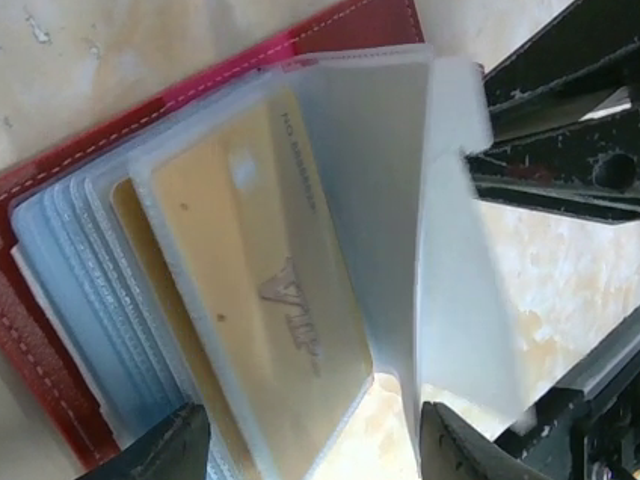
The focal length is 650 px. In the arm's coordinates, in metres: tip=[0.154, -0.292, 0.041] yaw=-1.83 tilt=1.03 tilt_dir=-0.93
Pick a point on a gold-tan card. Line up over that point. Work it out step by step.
Gold-tan card: at (249, 290)
Spot straight below the gripper: (279, 410)
Error right in the image ≈ -0.009 m
Error up in the image ≈ 0.029 m
Image right, in the arm's axes = (cos(yaw), sin(yaw)) = (cos(-1.83), sin(-1.83)) = (-0.256, -0.967)
Image up, in the arm's axes = (-sin(yaw), cos(yaw)) = (0.967, -0.256)
Move = error right × image right + error up × image up = -0.009 × (-0.256, -0.967) + 0.029 × (0.967, -0.256) = (0.030, 0.001) m
Target = tip + move = (0.154, -0.292) + (0.030, 0.001) = (0.184, -0.291) m
Length of the move = √(0.030² + 0.001²) = 0.030 m
Lined up to begin with (within 0.02 m)? 0.030 ≥ 0.02, so no
